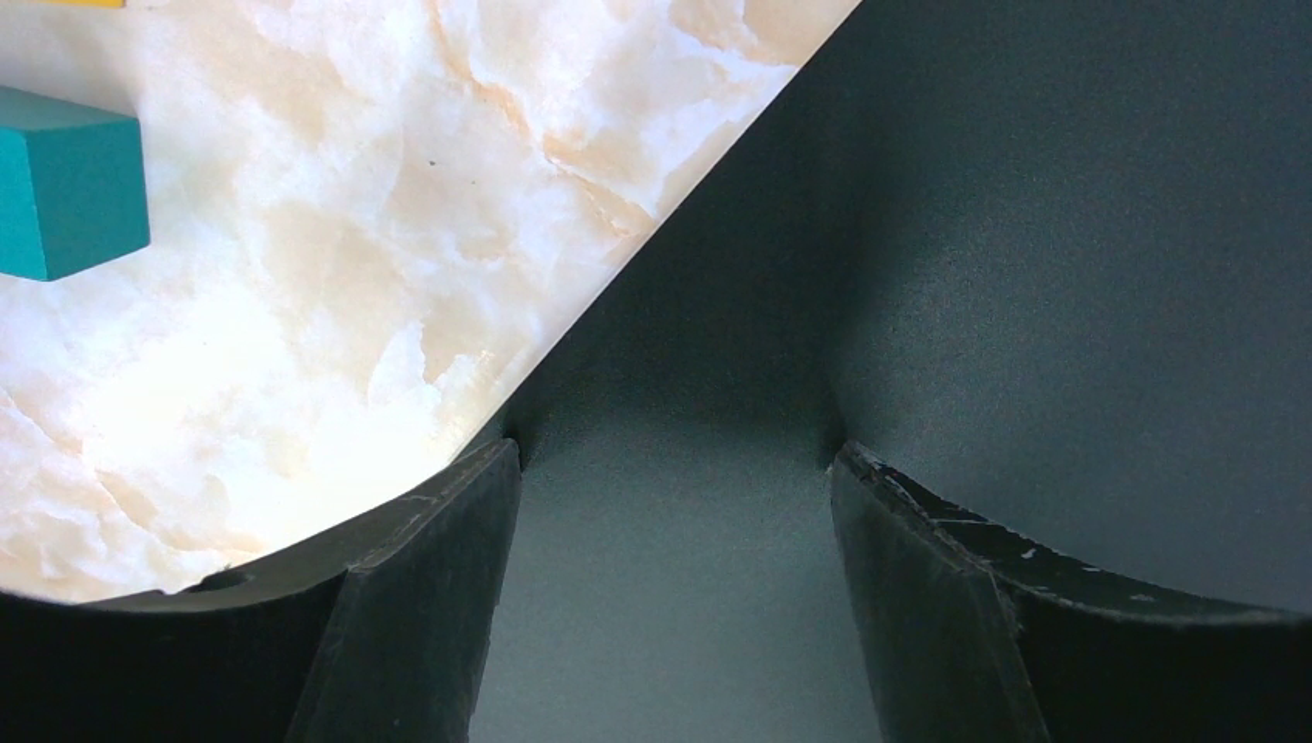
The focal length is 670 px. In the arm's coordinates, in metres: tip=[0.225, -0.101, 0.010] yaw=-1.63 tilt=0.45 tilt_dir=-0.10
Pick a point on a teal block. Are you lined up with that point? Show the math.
Teal block: at (62, 178)
Going straight down, the gripper lands at: (667, 449)
Error right in the image ≈ -0.100 m
Error up in the image ≈ 0.063 m
Image right, in the arm's axes = (cos(yaw), sin(yaw)) = (cos(-1.63), sin(-1.63)) = (-0.059, -0.998)
Image up, in the arm's axes = (-sin(yaw), cos(yaw)) = (0.998, -0.059)
Move = error right × image right + error up × image up = -0.100 × (-0.059, -0.998) + 0.063 × (0.998, -0.059) = (0.069, 0.096) m
New position = tip + move = (0.225, -0.101) + (0.069, 0.096) = (0.294, -0.005) m
Distance to move = √(0.069² + 0.096²) = 0.118 m
Lined up (within 0.02 m)? 0.118 ≥ 0.02, so no
